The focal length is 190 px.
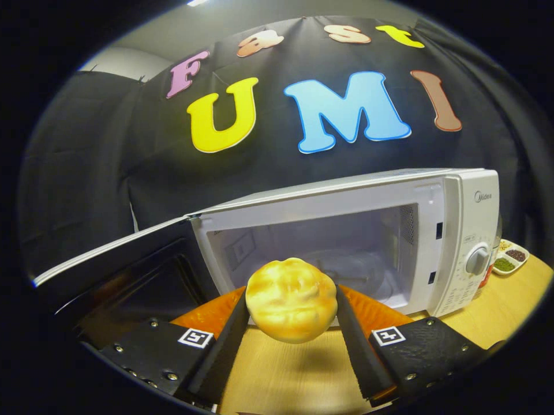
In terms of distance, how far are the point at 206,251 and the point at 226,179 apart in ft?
1.389

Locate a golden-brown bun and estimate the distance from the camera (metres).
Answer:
(292,299), 0.106 metres

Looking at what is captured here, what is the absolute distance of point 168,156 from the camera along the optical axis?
2.134 ft

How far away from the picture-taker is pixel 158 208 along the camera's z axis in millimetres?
696

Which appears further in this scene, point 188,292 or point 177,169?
point 177,169

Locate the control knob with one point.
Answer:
(478, 260)

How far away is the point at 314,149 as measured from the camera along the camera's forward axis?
0.516m

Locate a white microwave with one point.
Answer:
(461, 231)

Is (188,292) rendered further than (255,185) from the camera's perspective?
No

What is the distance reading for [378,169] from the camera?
0.471m

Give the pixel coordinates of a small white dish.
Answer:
(512, 257)

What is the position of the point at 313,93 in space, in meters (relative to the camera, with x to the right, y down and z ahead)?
(0.104, -0.410, 0.481)

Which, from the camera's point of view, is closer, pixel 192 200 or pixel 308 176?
pixel 308 176

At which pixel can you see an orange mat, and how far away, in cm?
(207, 314), 9.3 cm

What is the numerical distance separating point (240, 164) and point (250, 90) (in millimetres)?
319

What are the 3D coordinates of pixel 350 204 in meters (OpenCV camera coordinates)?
(0.072, -0.003, 0.177)

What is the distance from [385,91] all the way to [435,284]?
601 mm

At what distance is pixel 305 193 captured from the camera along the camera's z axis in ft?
0.596

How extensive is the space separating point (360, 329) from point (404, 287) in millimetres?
218

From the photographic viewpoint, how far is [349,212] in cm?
17.9

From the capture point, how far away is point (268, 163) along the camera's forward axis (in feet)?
1.843

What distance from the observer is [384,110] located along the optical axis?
1.391ft
